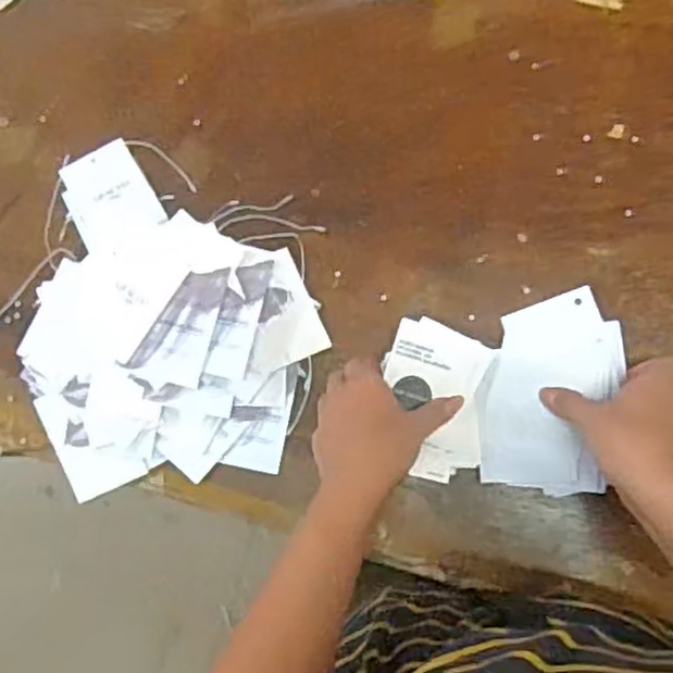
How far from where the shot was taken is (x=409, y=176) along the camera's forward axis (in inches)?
24.80

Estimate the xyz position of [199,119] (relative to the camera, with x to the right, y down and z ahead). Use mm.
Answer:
(-116, -183, 662)

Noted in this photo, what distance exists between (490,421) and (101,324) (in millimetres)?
315

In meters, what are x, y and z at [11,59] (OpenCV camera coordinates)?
(-0.288, -0.244, 0.694)

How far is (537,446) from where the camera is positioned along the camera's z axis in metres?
0.575

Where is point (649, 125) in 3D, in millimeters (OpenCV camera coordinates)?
(245, -164, 615)

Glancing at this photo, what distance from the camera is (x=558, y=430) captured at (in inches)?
22.58

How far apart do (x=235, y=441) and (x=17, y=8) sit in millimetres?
434

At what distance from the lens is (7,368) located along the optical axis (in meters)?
0.645

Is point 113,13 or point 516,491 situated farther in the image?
point 113,13

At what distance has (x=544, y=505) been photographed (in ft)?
1.932

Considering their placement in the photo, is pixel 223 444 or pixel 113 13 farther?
pixel 113 13

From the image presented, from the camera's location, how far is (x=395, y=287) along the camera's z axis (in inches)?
24.56

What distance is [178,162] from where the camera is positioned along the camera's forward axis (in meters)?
0.659

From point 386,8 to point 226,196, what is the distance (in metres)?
0.202

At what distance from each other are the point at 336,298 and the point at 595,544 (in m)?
0.274

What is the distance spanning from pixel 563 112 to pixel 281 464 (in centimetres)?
35.9

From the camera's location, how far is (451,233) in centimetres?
61.9

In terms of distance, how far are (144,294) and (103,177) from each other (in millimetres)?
116

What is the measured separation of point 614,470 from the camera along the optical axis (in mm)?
493
